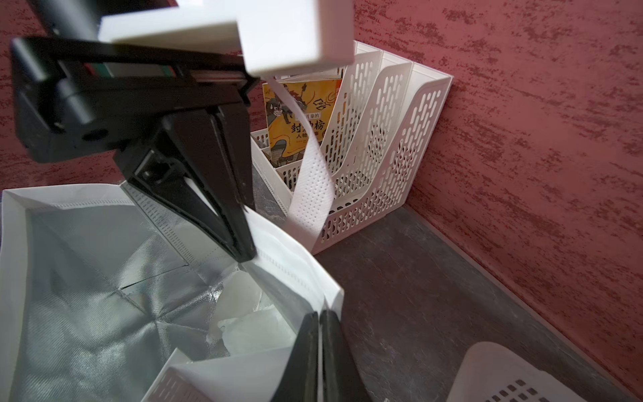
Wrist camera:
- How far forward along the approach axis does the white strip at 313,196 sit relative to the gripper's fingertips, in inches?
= 2.3
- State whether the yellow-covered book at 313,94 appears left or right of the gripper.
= left
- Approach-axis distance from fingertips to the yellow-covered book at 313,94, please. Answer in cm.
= 42.1
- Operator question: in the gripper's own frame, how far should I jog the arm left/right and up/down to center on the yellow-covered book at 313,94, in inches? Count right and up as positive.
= [-0.5, 2.3]
